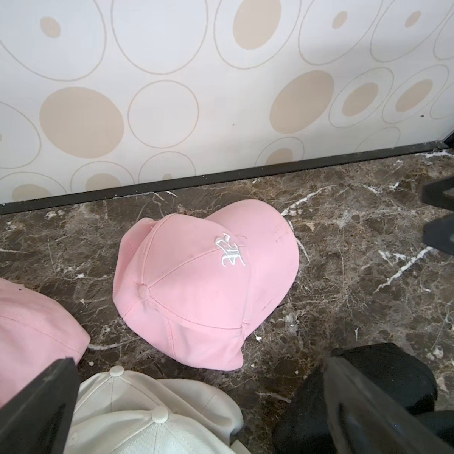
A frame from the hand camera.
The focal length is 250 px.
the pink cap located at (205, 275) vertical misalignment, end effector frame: down: 8 cm
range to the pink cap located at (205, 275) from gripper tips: 18 cm
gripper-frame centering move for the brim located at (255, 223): right: 8 cm, down: 7 cm
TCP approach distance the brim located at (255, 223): 26 cm
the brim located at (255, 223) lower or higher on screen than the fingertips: higher
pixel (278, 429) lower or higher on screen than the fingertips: lower
